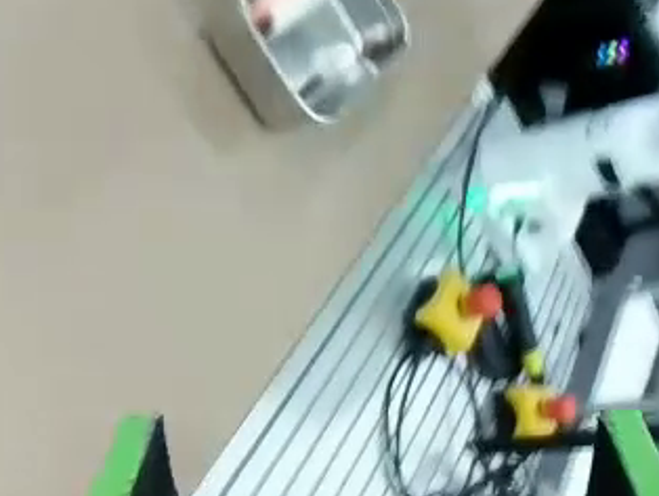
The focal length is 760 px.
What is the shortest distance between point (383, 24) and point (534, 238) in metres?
0.53

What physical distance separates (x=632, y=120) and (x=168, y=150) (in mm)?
672

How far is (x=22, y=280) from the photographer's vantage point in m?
0.43

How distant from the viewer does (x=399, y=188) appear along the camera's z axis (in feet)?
2.32

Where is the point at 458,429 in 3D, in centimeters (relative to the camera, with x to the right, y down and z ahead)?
(16.4, 23.5, 95.5)

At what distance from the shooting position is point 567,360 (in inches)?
47.82

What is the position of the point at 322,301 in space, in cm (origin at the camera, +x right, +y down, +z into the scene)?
(-0.6, 4.3, 61.1)

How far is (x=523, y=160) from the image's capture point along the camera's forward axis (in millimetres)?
1046

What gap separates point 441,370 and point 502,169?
12.29 inches

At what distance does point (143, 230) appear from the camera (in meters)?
0.50

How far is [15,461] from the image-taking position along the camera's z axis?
0.41 meters

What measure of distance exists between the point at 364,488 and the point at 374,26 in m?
0.49

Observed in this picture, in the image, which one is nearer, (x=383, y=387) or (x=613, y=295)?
(x=383, y=387)

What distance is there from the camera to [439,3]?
2.689ft

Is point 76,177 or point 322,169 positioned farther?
point 322,169

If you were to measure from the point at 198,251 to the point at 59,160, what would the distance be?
0.12 meters

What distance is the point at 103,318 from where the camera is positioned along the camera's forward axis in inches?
18.42

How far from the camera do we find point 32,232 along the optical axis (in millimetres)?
440

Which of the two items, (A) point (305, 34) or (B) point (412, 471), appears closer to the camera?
(A) point (305, 34)

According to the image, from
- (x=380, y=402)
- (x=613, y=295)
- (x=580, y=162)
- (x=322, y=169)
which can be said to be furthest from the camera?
(x=613, y=295)

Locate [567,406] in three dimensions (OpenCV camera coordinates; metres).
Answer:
(0.316, 0.214, 0.970)

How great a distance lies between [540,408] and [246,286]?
23.28 inches

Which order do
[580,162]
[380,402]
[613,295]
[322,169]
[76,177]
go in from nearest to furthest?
[76,177]
[322,169]
[380,402]
[580,162]
[613,295]
